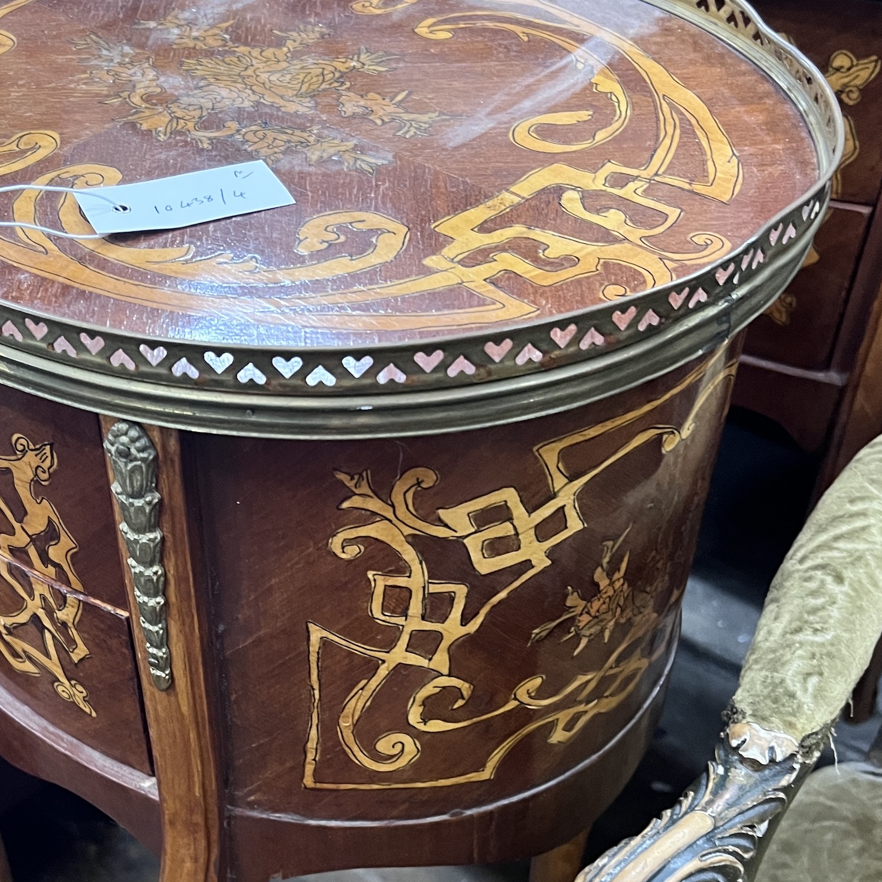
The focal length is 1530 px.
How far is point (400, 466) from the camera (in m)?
0.623
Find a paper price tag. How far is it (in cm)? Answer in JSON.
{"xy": [183, 199], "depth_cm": 68.9}
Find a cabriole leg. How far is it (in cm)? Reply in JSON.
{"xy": [194, 832], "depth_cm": 77.6}
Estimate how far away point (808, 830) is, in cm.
84.3
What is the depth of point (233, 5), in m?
0.882
